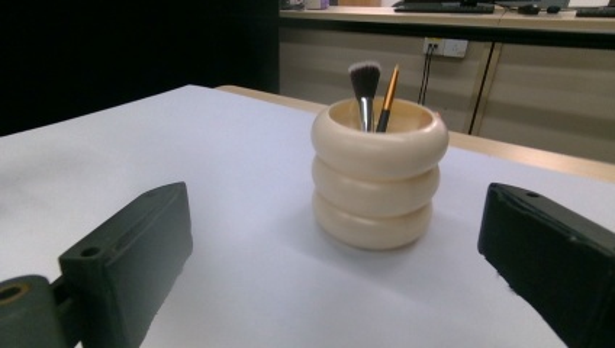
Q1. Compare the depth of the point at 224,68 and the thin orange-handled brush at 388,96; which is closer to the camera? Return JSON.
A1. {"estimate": "thin orange-handled brush at 388,96"}

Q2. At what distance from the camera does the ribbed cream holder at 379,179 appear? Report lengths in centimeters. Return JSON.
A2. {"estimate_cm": 21.5}

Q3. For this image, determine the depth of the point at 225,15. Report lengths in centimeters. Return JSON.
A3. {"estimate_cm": 131.2}

